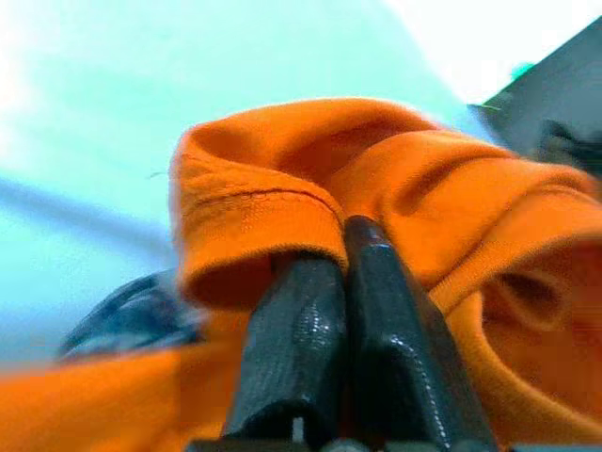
pixel column 491, row 216 depth (from camera) (centimeters)	8.5
measured distance the shirt at column 281, row 179 to pixel column 491, row 216 (centimeters)	4.8
camera range gap pixel column 364, row 110 over the shirt at column 281, row 179 (centimeters)	3.8
pixel column 536, row 190 depth value (centimeters)	8.8
pixel column 408, row 287 z-depth (centimeters)	6.5
